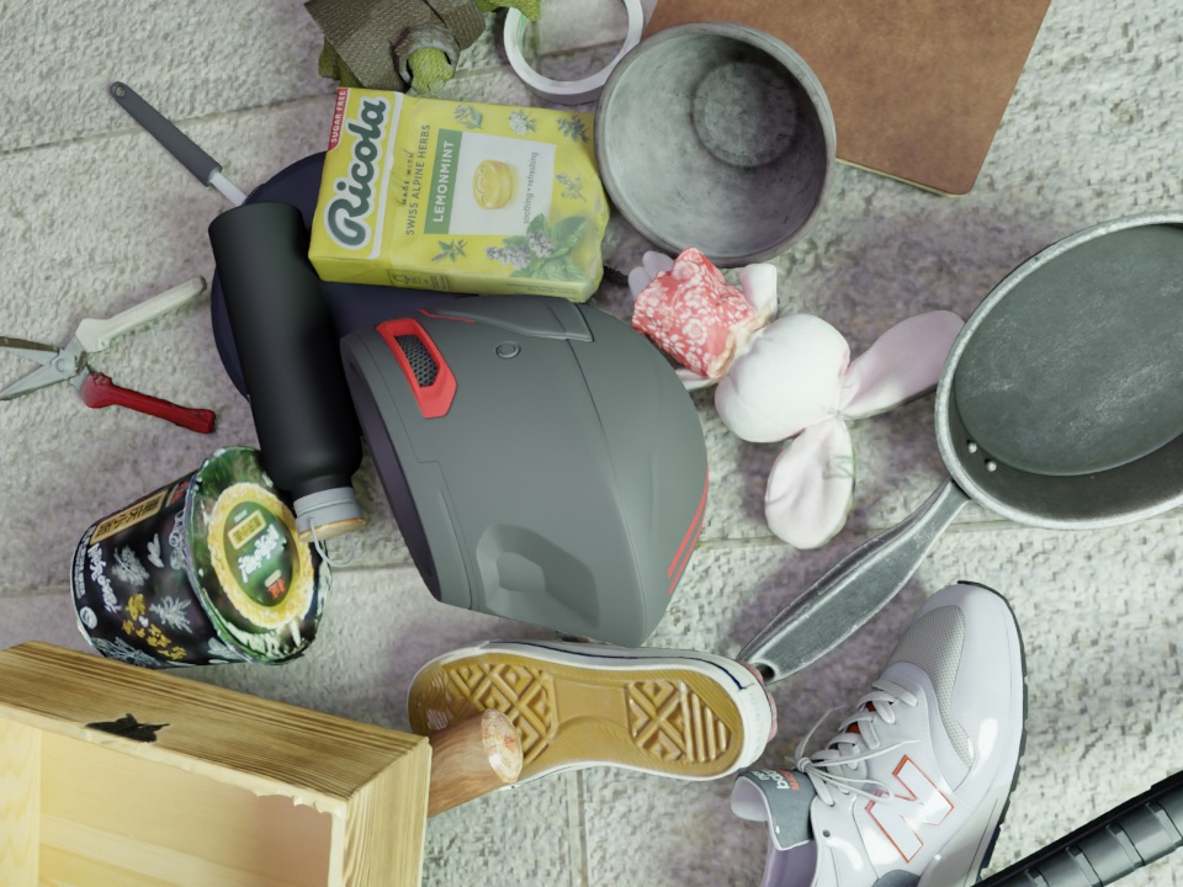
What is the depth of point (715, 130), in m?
0.64
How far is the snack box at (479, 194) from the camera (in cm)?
70.8
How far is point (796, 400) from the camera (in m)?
0.61
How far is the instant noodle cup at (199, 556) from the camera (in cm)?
70.9
